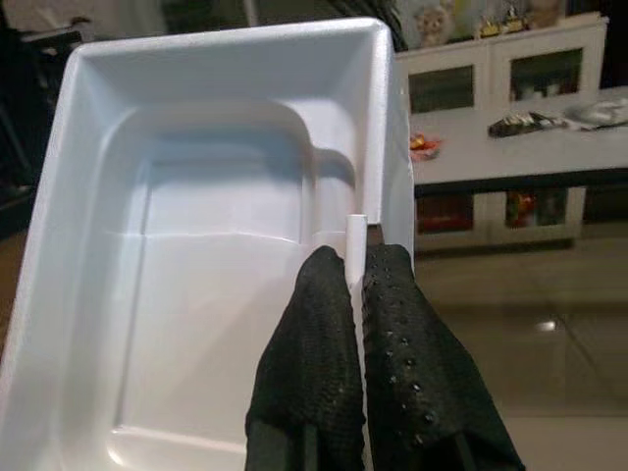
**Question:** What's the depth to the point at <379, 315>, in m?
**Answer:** ~0.067 meters

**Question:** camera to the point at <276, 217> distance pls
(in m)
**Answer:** ~0.126 meters

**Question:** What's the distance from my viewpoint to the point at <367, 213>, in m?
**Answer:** ~0.096 meters

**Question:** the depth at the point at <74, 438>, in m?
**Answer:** ~0.120 meters

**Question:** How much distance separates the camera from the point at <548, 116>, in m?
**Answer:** ~0.838 meters

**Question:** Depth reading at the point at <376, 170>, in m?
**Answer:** ~0.098 meters

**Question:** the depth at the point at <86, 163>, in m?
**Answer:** ~0.126 meters

